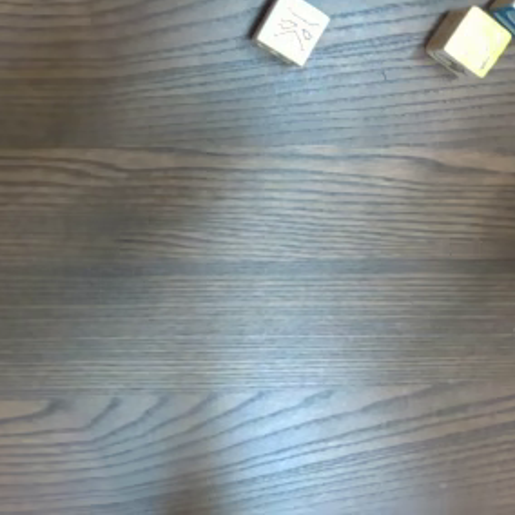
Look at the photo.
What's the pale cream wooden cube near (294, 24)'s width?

It's about 0.030 m across.

